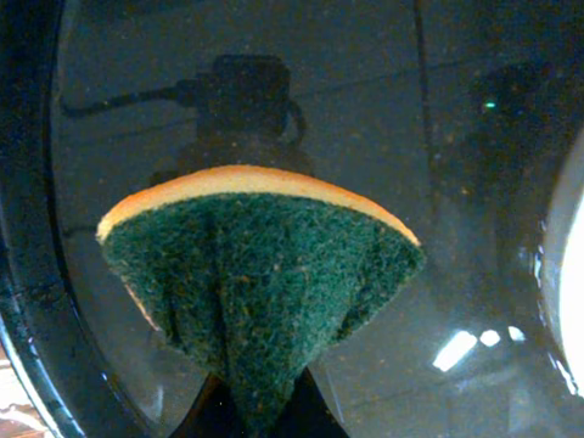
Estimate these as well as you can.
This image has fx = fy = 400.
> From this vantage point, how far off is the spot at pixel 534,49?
4.8 in
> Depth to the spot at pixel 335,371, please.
5.8 in
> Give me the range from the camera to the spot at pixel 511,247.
5.5 in
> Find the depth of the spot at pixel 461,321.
5.7 in
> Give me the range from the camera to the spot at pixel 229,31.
4.3 in
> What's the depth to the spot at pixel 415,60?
4.6 in
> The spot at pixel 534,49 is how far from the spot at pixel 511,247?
2.5 in
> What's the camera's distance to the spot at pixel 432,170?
5.1 in
